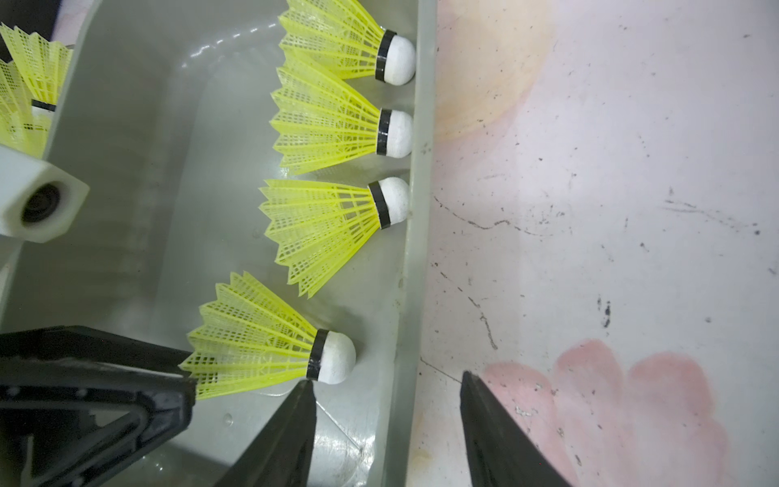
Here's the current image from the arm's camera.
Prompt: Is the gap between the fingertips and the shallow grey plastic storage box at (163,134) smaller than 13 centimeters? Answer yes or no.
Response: No

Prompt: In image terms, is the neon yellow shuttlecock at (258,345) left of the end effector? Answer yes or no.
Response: Yes

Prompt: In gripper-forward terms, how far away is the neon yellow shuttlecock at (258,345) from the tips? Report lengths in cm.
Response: Roughly 3.9 centimeters

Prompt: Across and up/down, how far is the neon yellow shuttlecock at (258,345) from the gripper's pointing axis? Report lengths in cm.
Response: Left 6.6 centimeters, down 2.0 centimeters

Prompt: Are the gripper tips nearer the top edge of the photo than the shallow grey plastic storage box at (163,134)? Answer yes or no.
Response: No

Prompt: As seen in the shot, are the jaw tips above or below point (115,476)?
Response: Above

